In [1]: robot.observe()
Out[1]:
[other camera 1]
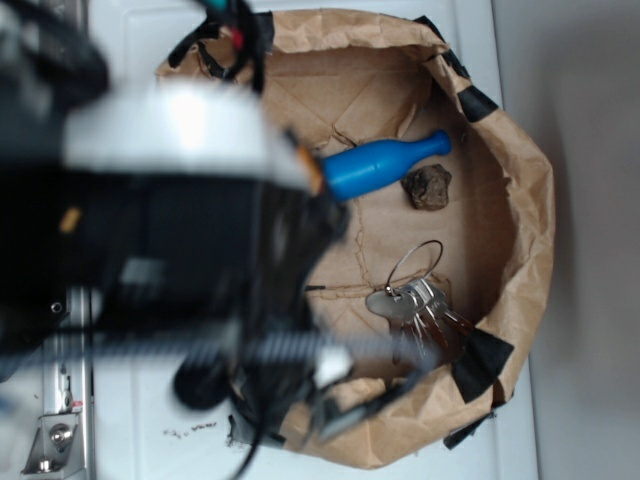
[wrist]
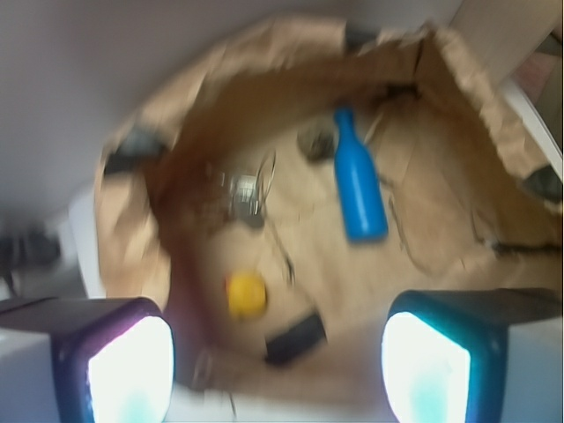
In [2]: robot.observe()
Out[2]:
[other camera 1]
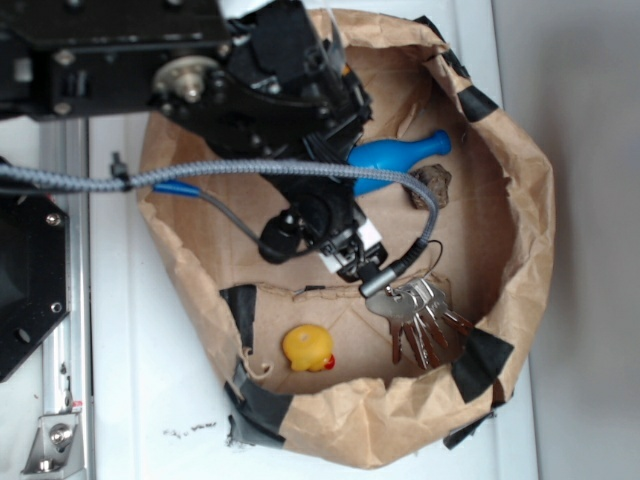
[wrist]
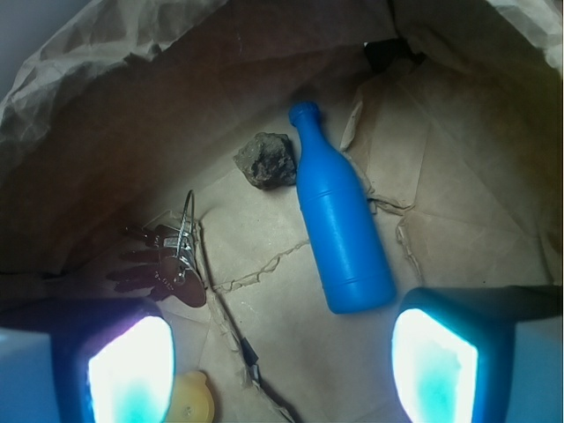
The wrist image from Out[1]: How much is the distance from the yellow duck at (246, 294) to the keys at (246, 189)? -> 0.09 m
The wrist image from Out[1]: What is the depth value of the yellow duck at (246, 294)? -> 0.22 m
